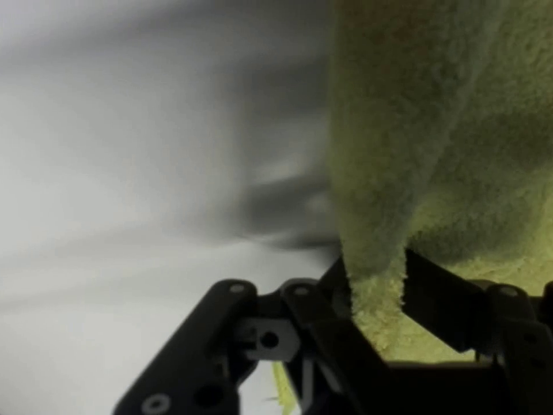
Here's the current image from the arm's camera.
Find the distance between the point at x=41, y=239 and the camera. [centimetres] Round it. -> 17 cm
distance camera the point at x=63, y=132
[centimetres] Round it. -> 14 cm
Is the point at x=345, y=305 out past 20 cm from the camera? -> No
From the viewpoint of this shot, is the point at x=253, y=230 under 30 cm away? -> Yes
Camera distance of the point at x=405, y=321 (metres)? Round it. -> 0.17 m
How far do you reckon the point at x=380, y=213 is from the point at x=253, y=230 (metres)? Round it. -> 0.05 m
